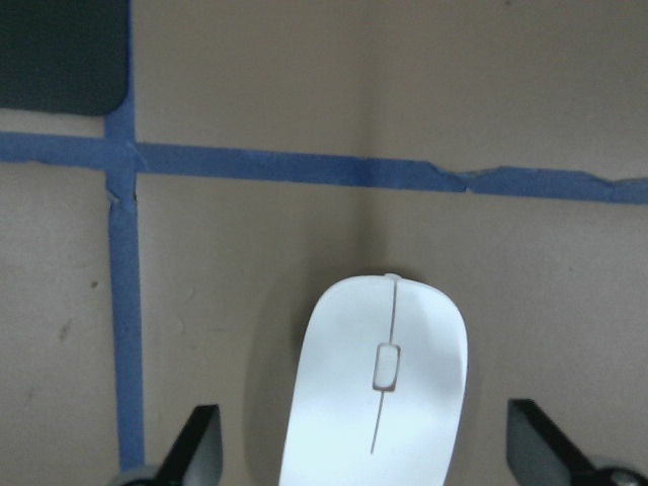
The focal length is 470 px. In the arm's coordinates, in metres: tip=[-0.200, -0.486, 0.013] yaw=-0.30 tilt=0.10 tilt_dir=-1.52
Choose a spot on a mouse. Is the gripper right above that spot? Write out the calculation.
Mouse: pixel (383, 365)
Spot straight below the gripper: (361, 413)
Gap right in the picture ≈ 0.007 m
Gap up in the picture ≈ 0.019 m
Picture right, in the arm's axes = (cos(yaw), sin(yaw)) = (cos(-0.30), sin(-0.30)) = (0.955, -0.296)
Picture up, in the arm's axes = (-sin(yaw), cos(yaw)) = (0.296, 0.955)
Move = gap right × picture right + gap up × picture up = 0.007 × (0.955, -0.296) + 0.019 × (0.296, 0.955) = (0.012, 0.016) m
Goal = tip + move = (-0.200, -0.486) + (0.012, 0.016) = (-0.188, -0.470) m
Distance to move = √(0.012² + 0.016²) = 0.02000 m
Lined up (within 0.02 m)? 0.02000 ≥ 0.02, so no
